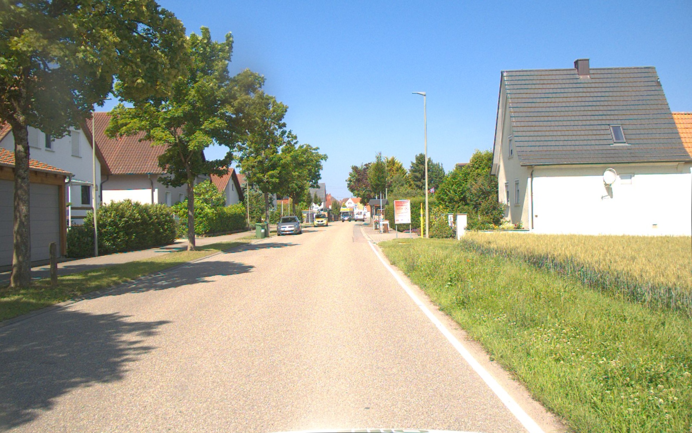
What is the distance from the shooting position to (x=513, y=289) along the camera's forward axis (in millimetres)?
9965

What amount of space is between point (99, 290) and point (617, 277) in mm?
10606

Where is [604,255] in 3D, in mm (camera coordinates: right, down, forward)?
(5087, 819, 11723)

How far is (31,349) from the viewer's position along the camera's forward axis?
7052 millimetres

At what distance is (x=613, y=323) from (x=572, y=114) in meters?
30.4

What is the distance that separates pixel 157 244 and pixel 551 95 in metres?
24.6

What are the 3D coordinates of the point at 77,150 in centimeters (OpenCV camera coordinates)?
(-1544, -337, 3276)

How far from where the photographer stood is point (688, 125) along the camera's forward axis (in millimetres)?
34285

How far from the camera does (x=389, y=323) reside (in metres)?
8.27

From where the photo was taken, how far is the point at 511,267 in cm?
1388

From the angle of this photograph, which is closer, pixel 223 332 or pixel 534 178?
pixel 223 332

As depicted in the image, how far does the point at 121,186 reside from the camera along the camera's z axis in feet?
141

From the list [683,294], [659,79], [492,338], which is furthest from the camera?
[659,79]

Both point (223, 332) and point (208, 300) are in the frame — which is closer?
point (223, 332)

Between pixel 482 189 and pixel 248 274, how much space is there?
104ft

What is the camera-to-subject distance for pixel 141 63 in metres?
12.0

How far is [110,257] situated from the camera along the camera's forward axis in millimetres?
23765

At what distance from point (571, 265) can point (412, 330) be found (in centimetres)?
576

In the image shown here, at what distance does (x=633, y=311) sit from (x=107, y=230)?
22.2 m

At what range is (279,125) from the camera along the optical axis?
49.2 m

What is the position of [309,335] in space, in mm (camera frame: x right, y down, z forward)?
(-539, 1479, 7370)

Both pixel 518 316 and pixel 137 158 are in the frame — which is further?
pixel 137 158

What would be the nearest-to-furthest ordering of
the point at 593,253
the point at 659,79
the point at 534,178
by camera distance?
1. the point at 593,253
2. the point at 534,178
3. the point at 659,79
